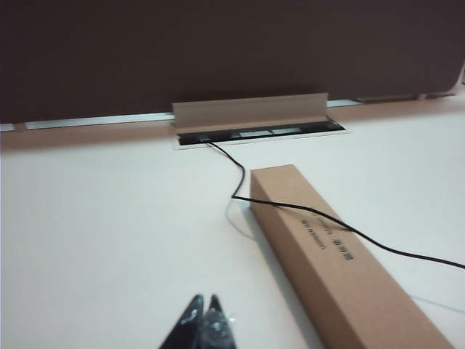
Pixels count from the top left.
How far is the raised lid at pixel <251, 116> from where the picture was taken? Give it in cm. 78.0 cm
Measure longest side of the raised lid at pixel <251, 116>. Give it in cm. 37.1 cm
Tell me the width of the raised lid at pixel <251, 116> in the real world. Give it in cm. 6.6 cm
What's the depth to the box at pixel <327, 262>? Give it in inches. 12.5 in
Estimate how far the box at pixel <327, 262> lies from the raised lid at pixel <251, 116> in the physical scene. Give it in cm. 51.5 cm
